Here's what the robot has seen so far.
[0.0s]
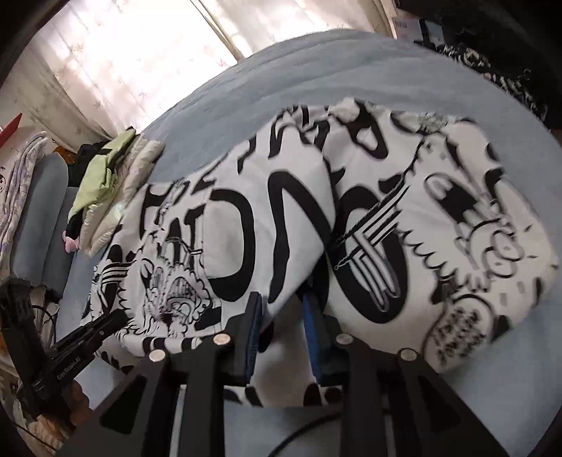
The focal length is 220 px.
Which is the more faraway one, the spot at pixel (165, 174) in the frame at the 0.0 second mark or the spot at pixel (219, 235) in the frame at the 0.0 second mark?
the spot at pixel (165, 174) in the frame at the 0.0 second mark
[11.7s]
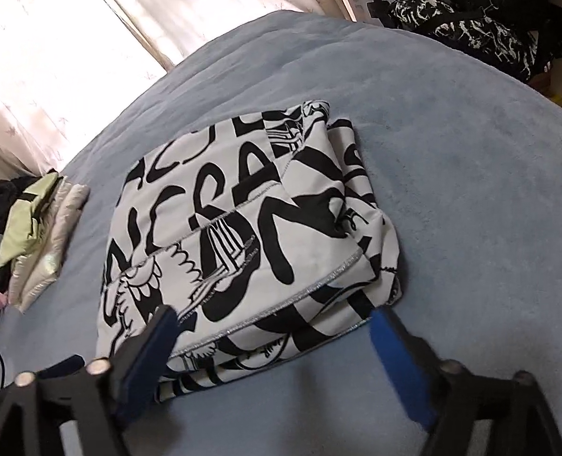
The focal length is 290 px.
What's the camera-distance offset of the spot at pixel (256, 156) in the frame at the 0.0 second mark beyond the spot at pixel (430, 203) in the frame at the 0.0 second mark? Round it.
about 0.08 metres
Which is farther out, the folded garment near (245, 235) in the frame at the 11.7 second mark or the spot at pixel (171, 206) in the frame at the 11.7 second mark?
the spot at pixel (171, 206) in the frame at the 11.7 second mark
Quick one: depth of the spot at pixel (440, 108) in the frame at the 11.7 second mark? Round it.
about 0.26 metres
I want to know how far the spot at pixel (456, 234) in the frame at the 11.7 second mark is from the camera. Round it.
about 0.19 metres
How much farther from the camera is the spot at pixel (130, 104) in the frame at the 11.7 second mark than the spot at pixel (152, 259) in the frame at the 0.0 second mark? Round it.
0.89 metres
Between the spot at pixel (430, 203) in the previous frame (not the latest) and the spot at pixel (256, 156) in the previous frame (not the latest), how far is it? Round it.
about 0.17 metres
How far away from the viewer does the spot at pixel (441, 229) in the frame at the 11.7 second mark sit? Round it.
about 0.19 metres
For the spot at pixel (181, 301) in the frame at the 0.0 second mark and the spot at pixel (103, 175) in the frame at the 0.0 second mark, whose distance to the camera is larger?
the spot at pixel (103, 175) in the frame at the 0.0 second mark
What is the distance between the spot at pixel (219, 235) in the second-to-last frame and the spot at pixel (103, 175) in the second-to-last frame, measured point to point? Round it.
about 0.44 metres
